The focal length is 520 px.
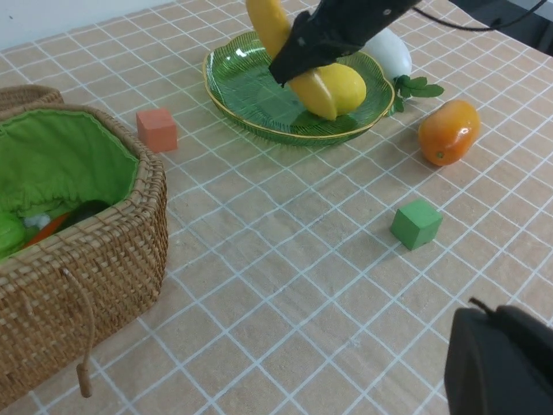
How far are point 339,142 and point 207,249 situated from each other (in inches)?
9.23

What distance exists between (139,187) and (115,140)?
0.062m

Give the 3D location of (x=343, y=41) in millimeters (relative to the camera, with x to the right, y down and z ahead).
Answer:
(69, -171, 540)

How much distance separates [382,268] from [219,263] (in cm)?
17.0

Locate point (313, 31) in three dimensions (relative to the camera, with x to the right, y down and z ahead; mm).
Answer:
(38, -182, 539)

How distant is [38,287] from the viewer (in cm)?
34.8

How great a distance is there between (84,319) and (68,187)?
0.474 feet

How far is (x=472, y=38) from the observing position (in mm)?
971

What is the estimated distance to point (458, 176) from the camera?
669mm

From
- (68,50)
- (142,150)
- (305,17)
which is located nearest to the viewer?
(142,150)

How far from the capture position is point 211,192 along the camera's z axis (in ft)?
1.948

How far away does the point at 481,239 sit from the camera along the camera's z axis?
1.937ft

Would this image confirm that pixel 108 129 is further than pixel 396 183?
No

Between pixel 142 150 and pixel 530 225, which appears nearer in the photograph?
pixel 142 150

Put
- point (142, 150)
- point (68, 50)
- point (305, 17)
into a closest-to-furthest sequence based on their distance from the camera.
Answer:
point (142, 150) < point (305, 17) < point (68, 50)

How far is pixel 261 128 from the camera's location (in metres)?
0.625

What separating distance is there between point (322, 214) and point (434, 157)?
165 millimetres

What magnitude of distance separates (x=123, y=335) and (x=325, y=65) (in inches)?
15.28

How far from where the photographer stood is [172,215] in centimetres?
55.9

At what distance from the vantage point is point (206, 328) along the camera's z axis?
1.528ft

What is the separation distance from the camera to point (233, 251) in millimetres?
534

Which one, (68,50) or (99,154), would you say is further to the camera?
(68,50)

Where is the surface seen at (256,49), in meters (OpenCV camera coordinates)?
(-0.030, -0.231, 0.767)
